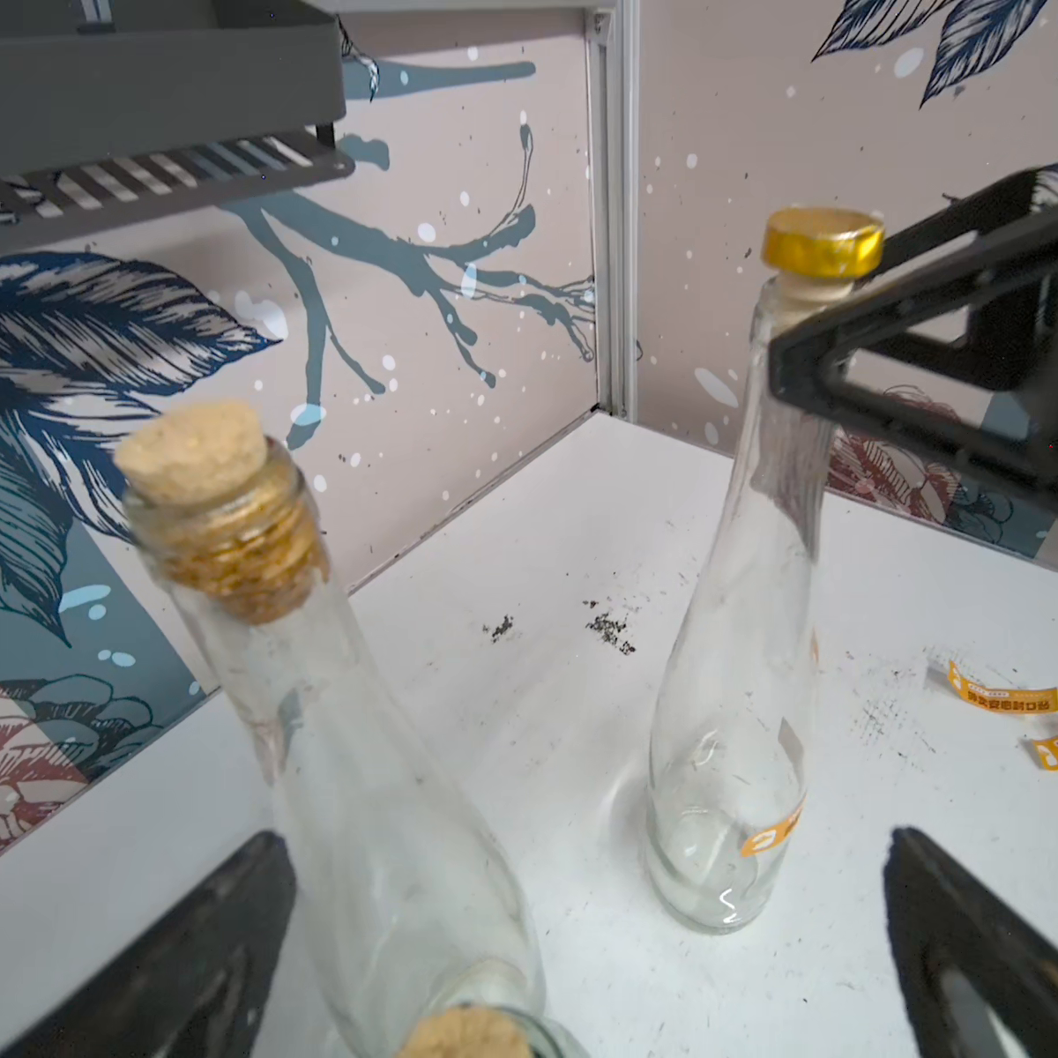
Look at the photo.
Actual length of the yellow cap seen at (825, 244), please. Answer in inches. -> approximately 1.1 inches
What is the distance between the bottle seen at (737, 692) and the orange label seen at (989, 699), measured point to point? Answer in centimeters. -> approximately 32.3 centimeters
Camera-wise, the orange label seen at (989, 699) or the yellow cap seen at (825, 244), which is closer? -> the yellow cap
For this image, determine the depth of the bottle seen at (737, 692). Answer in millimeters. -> approximately 226 millimeters
